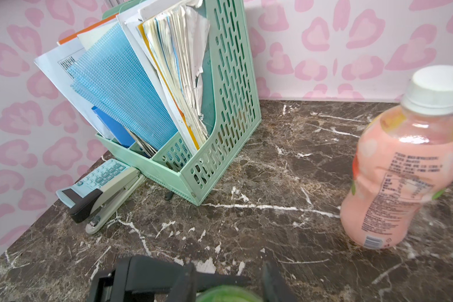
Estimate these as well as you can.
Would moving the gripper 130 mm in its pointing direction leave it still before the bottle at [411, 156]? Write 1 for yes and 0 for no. 0
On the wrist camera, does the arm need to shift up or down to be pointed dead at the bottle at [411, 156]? up
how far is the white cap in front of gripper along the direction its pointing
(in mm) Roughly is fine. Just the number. 65
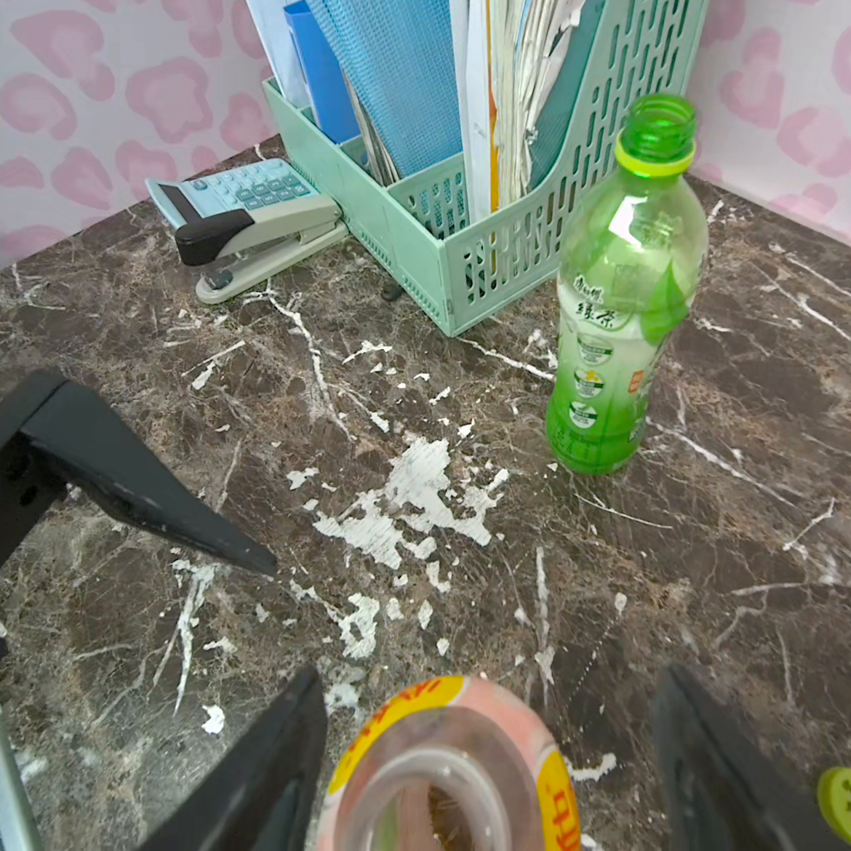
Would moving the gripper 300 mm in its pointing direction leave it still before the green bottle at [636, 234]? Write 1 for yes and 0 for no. 0
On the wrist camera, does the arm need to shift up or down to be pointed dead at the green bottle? up
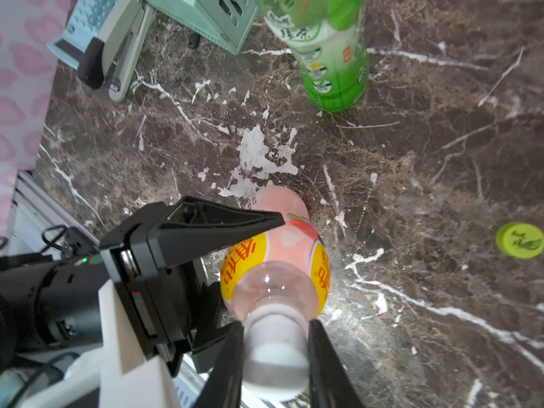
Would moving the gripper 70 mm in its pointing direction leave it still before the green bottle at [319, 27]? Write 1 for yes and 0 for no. 1
